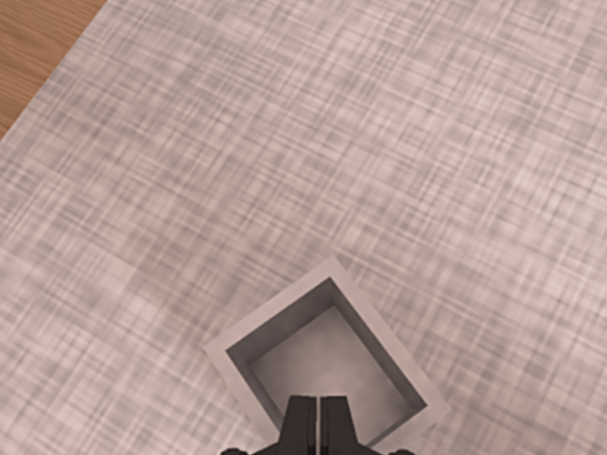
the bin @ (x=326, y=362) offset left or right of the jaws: 0.5 centimetres to the right
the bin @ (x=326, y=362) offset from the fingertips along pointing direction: 12.9 centimetres
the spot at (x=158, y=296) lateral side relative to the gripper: Left
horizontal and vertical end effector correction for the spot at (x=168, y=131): 10.5 centimetres to the left, then 9.1 centimetres up
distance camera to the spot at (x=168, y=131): 36.4 centimetres
